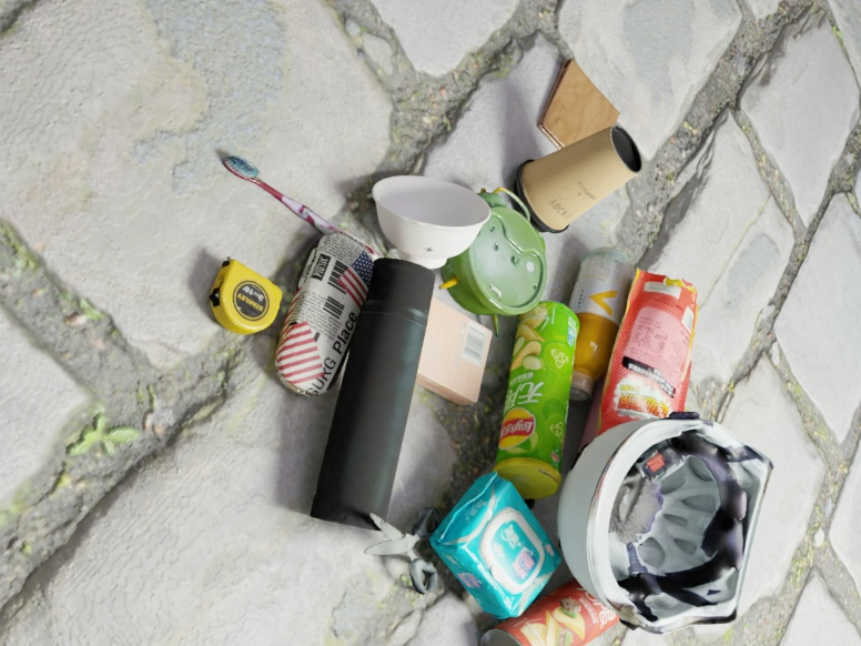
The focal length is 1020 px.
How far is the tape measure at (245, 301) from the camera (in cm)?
88.6
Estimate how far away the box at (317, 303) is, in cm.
94.3
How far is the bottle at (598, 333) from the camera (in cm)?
119.8
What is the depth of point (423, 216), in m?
0.988
